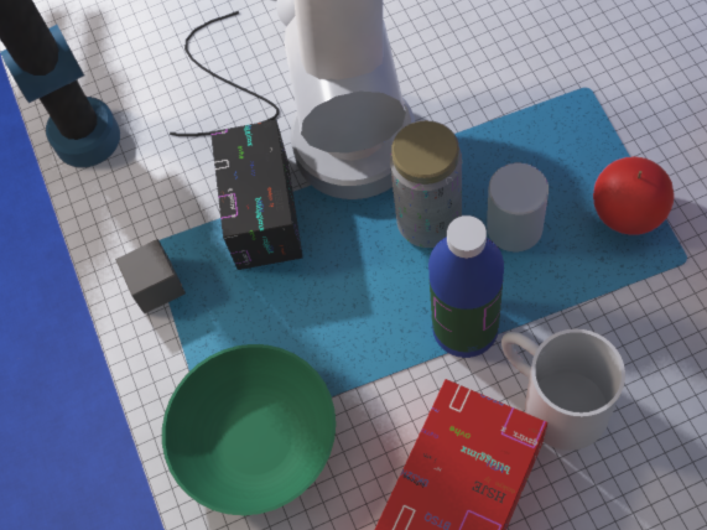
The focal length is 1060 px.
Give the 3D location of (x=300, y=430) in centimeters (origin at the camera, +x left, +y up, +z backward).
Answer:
(4.8, -14.9, -95.4)

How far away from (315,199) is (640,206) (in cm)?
31.6

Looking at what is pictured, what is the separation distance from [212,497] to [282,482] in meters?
0.063

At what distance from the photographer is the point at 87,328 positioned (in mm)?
1956

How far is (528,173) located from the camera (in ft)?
3.153

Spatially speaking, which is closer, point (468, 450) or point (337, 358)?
point (468, 450)

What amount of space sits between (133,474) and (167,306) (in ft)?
2.915

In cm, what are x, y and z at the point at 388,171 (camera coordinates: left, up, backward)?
(-3.4, 9.1, -102.8)

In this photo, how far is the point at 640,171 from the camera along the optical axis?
95.3cm

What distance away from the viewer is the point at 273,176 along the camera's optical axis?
99.2 cm

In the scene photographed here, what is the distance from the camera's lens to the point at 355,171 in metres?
1.029

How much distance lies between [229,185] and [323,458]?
0.271 m

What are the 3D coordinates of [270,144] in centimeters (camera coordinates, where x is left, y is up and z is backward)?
(7.9, 11.5, -100.7)

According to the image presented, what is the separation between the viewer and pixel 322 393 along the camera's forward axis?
93.3 cm

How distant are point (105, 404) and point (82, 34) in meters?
0.883

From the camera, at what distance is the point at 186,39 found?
3.803ft

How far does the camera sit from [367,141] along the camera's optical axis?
98.0 cm

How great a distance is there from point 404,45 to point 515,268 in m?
0.287

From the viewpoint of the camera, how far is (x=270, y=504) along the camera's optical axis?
900 millimetres
